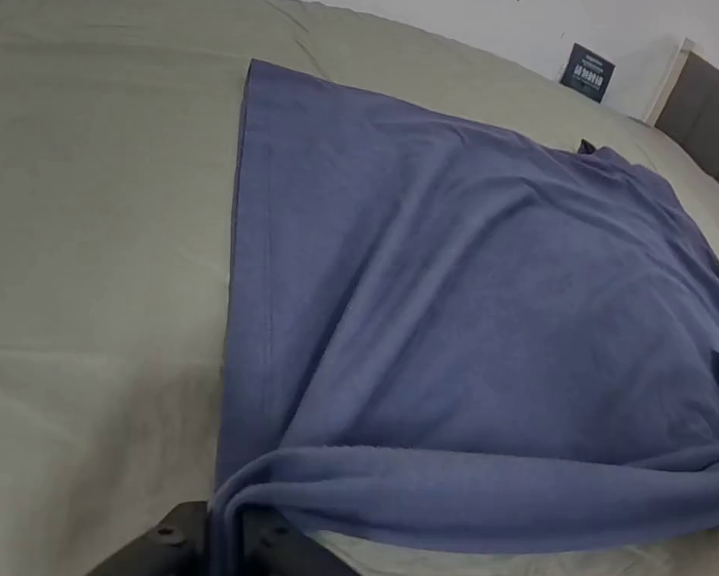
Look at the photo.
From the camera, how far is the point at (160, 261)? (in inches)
Approximately 8.4 in
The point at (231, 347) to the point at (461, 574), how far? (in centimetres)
Approximately 14.4 cm
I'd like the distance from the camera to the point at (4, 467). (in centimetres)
Approximately 12.0 cm
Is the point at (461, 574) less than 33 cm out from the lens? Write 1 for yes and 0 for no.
1
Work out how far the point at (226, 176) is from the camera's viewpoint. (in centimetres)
Approximately 27.8 cm
